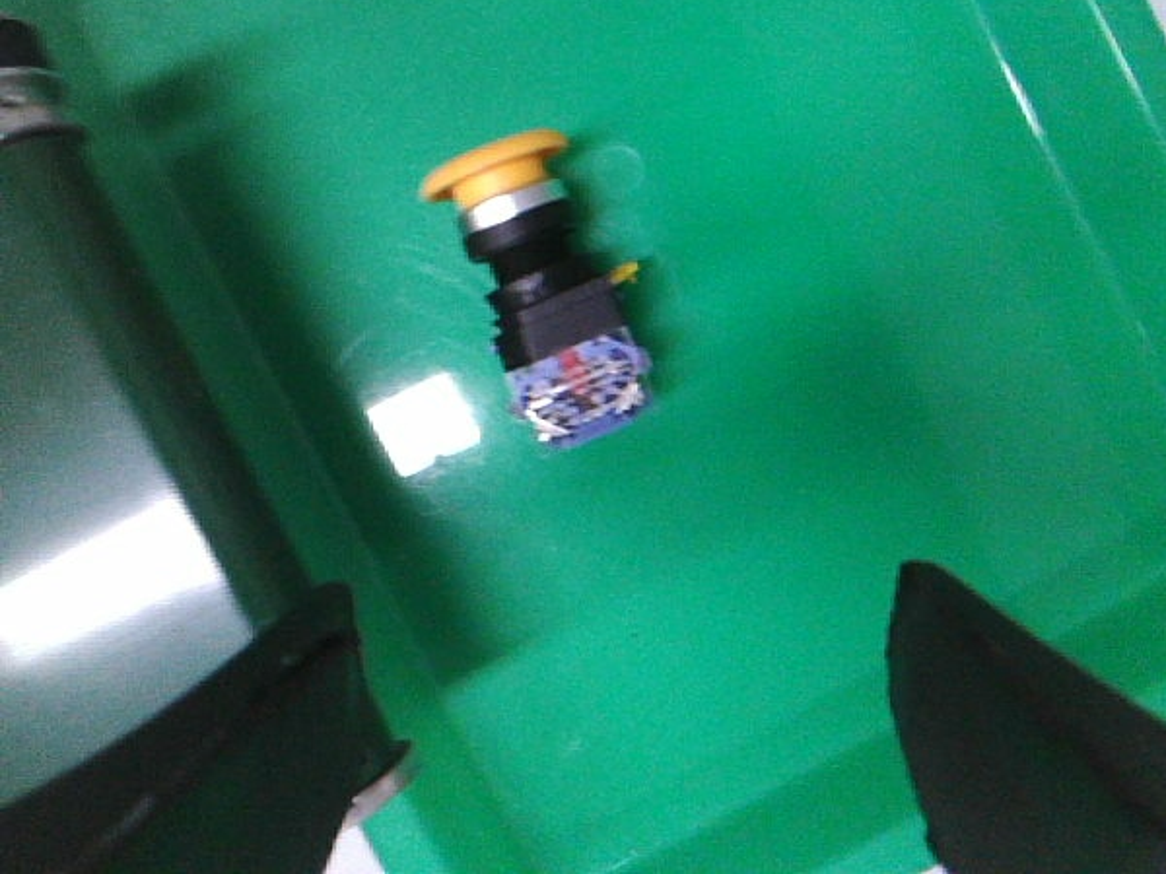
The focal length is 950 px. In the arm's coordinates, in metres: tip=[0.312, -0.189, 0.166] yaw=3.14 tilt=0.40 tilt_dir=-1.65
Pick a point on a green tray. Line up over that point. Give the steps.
Green tray: at (918, 183)
Where the gripper would land: (619, 521)
Gap right in the image ≈ 0.085 m
Gap up in the image ≈ 0.092 m
Image right, in the arm's axes = (cos(yaw), sin(yaw)) = (cos(3.14), sin(3.14)) = (-1.000, 0.002)
Image up, in the arm's axes = (-sin(yaw), cos(yaw)) = (-0.002, -1.000)
Move = gap right * image right + gap up * image up = 0.085 * (-1.000, 0.002) + 0.092 * (-0.002, -1.000) = (-0.085, -0.092) m
Target = tip + move = (0.312, -0.189) + (-0.085, -0.092) = (0.227, -0.281) m
Distance to move = sqrt((-0.085)^2 + (-0.092)^2) = 0.125 m
Lined up before the move (within 0.02 m)? 0.125 >= 0.02, so no
